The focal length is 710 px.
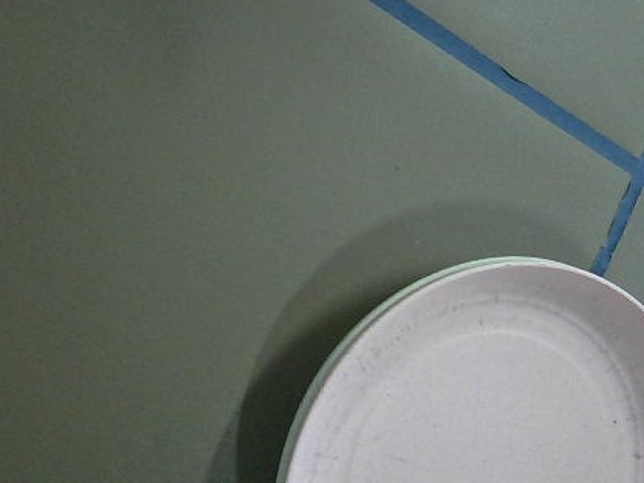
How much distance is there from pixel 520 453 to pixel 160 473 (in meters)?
0.180

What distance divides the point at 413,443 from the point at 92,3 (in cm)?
24.8

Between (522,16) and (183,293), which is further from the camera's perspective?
(522,16)

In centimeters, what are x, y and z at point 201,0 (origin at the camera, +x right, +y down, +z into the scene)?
(-5.3, -10.5, 30.7)

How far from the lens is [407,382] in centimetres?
34.5

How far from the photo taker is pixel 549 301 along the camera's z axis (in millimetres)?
354

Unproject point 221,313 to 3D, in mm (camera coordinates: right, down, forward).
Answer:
(-46, 33, 327)

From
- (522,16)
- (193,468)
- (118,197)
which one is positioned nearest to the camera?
(118,197)

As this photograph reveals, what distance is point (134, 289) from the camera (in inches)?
12.33

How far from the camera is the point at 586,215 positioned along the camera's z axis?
0.387m

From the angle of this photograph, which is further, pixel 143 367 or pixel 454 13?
pixel 454 13

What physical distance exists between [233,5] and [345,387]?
0.586 feet

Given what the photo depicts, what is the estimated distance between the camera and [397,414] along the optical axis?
0.345 metres

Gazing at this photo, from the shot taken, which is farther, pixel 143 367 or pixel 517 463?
pixel 517 463

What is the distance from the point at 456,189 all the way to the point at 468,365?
3.46 inches

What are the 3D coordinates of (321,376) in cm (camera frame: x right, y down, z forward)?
(0.0, 5.9, 31.6)

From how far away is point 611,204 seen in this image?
15.41 inches

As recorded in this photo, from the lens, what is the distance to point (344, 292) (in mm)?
345

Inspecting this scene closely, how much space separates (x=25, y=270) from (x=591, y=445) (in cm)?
29.5

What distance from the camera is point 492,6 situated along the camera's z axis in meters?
0.354

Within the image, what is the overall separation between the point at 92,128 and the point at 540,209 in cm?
22.8

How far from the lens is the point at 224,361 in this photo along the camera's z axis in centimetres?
33.0

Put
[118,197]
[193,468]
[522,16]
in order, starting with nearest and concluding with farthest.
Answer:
[118,197] < [193,468] < [522,16]
